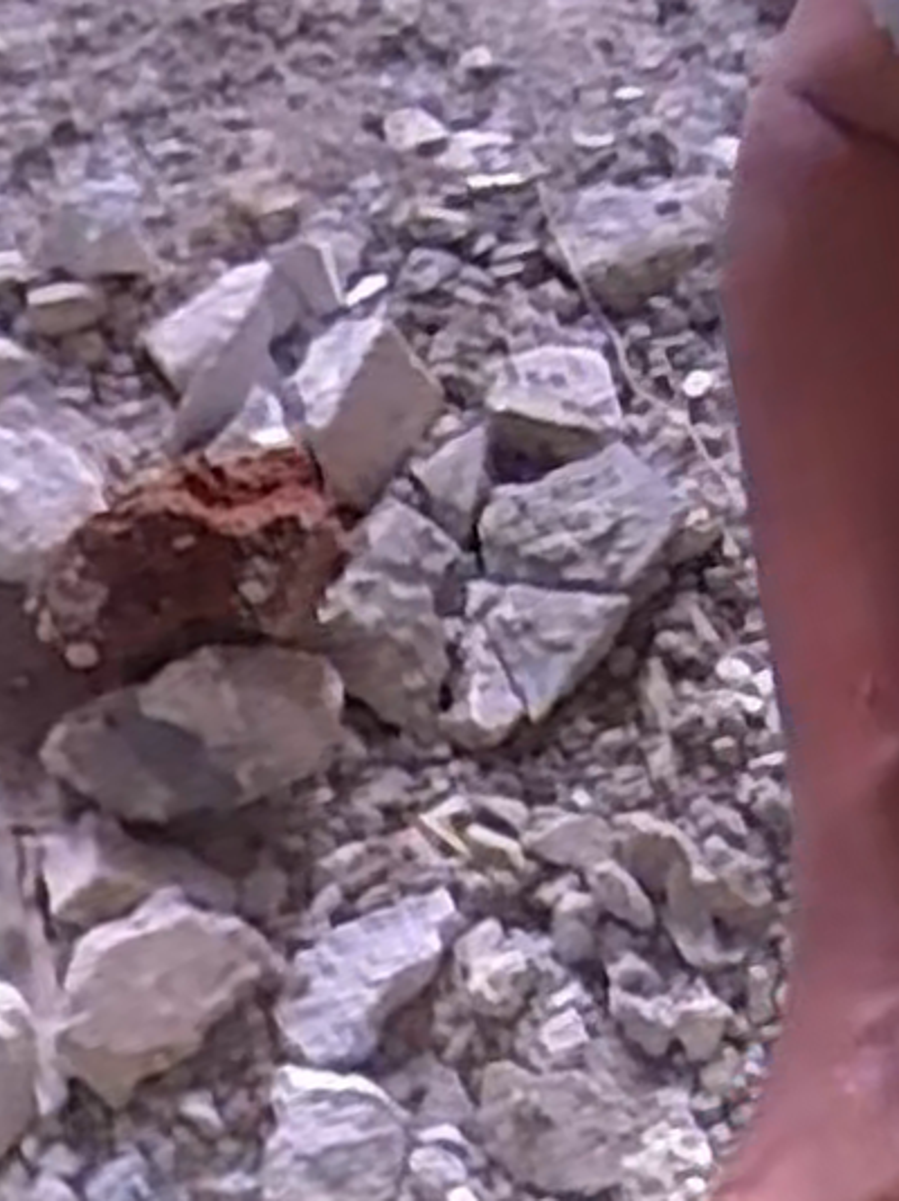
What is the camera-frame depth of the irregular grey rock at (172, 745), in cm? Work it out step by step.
Opposite edges: (73, 789), (340, 674)
Real size across the line of sight ~ 11.1 cm
Apparent size = sqrt((340 - 73)**2 + (789 - 674)**2) = 291 px
Focal length ~ 1690 px
Distance = focal length * real size / apparent size = 1690 * 11.1 / 291 = 64.5 cm
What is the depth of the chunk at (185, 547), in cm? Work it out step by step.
Opposite edges: (26, 607), (343, 523)
Real size across the line of sight ~ 12.8 cm
Apparent size = sqrt((343 - 26)**2 + (607 - 523)**2) = 328 px
Distance = focal length * real size / apparent size = 1690 * 12.8 / 328 = 66.0 cm
